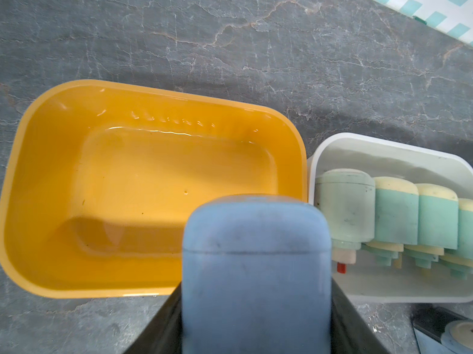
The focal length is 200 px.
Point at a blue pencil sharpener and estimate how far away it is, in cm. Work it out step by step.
Pixel: (256, 251)
Edges: (182, 279), (330, 279)
Span in the image = 330 - 182 = 148 px
Physical span: about 5.1 cm
Distance = focal length * physical span / span in the image = 200 * 5.1 / 148 = 6.9 cm
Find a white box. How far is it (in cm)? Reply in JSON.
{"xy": [367, 141], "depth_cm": 22.9}
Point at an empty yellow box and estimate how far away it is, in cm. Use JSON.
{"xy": [23, 219], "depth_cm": 15.8}
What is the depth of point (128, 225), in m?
0.22
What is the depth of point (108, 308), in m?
0.21
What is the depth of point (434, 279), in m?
0.27
